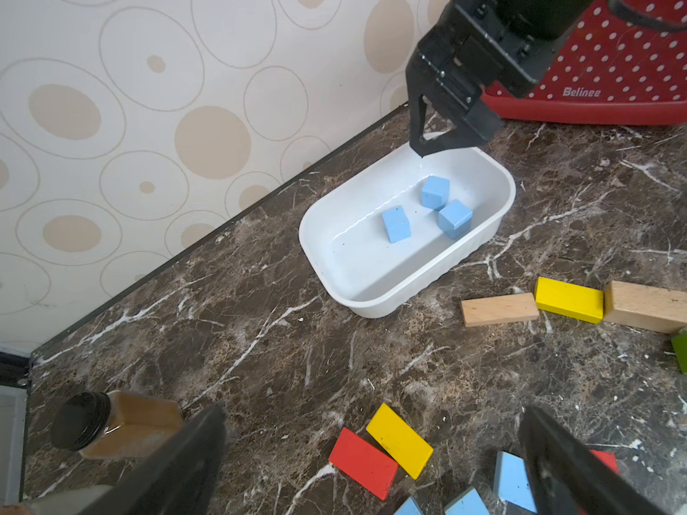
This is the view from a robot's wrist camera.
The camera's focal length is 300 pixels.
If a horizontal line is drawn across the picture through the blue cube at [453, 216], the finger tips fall below it.
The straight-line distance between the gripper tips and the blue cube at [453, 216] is 12 in.
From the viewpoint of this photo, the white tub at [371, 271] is 15 in away.
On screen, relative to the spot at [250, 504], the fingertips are higher.
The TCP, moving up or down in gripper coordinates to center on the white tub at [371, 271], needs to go 4 in down.
